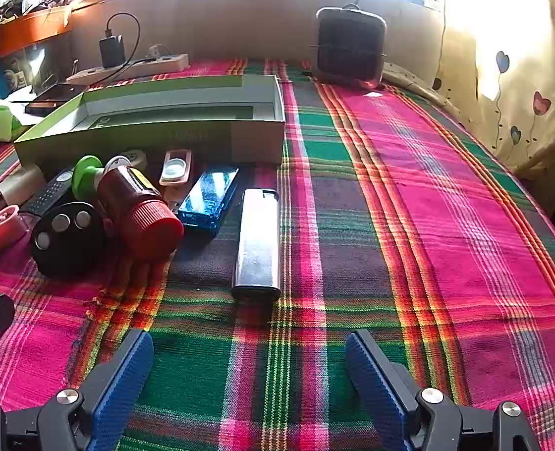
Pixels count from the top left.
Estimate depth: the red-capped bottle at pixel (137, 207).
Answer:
Approx. 0.139 m.
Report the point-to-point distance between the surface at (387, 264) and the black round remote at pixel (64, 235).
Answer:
Approx. 0.174 m.
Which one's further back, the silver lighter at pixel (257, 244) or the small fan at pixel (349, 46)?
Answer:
The small fan.
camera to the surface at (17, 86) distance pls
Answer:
Approx. 0.476 m.
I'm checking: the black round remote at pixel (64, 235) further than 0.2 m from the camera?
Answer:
No.
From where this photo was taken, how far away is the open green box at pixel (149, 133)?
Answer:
Approx. 0.204 m.
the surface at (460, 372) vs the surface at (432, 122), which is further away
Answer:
The surface at (432, 122).
